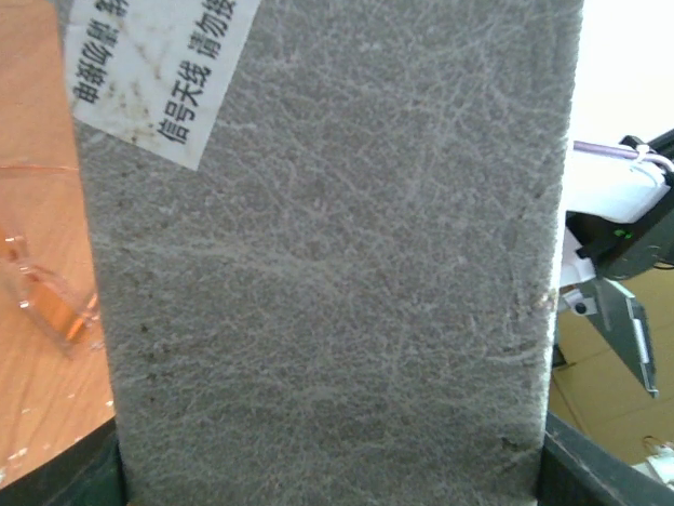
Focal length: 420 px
how far behind pixel (122, 301), depth-wise, is pixel (13, 295)? (in cm)
Answer: Roughly 22.5 cm.
Measure pixel (350, 474) to the box at (323, 265), straight line. (in cm)
Answer: Roughly 3.3 cm.
What distance is the box at (323, 265) from the camera at? (in cm)
Answer: Roughly 5.7 cm.
How far does pixel (320, 394) sit from pixel (31, 144)? (in cm)
Answer: Roughly 41.4 cm.
